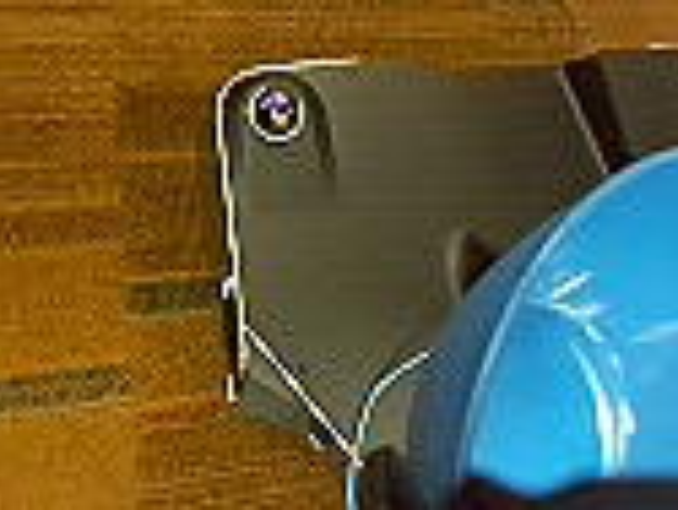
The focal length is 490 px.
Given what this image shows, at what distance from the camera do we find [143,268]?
0.595 meters

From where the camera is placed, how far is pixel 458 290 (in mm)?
456

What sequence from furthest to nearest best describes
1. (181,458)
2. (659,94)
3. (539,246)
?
(181,458)
(659,94)
(539,246)

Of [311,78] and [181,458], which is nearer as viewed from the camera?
[311,78]

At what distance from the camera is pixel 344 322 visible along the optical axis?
0.428 m

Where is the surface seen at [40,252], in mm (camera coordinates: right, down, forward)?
(-411, -4, 657)

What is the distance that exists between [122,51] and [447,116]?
1.420 ft

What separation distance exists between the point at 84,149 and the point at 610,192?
0.663 metres

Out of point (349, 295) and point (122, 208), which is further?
point (122, 208)

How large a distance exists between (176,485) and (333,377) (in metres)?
0.436

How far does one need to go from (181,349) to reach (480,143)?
0.386 meters

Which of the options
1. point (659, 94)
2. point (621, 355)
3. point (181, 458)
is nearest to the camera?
point (621, 355)

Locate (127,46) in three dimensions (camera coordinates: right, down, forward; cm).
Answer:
(-27.5, -27.2, 62.6)

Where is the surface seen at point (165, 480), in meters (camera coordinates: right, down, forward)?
(-0.253, 0.329, 0.705)

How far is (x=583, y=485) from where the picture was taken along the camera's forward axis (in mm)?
91

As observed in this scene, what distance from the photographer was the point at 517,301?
125mm

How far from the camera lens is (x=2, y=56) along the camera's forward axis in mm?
682

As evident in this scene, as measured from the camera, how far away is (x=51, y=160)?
64.6 centimetres

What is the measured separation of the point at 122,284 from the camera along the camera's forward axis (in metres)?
0.614

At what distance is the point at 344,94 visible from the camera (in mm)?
491

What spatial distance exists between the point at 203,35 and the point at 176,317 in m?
0.334

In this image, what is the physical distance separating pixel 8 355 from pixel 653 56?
0.907 metres
